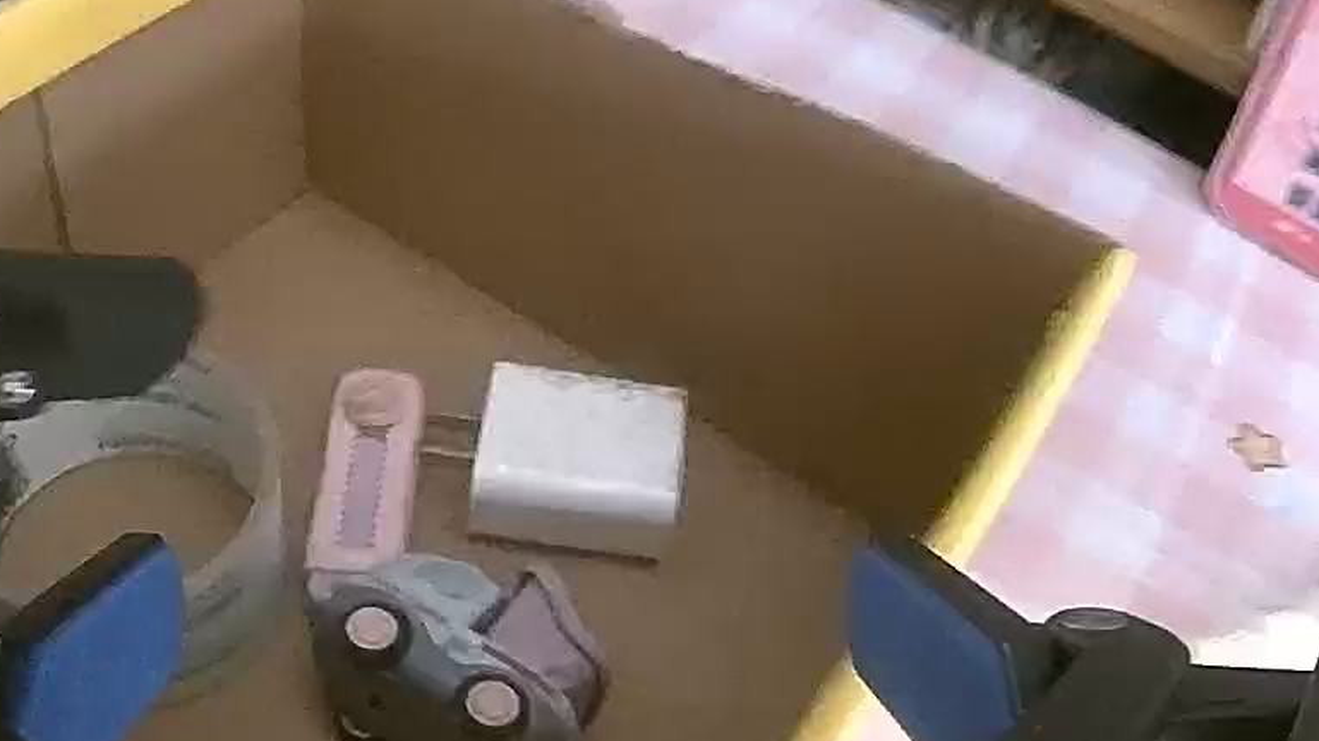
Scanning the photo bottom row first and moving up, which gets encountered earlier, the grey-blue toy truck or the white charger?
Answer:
The grey-blue toy truck.
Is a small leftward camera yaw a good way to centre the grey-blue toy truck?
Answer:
Yes.
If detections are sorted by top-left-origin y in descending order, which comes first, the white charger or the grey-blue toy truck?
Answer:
The grey-blue toy truck.
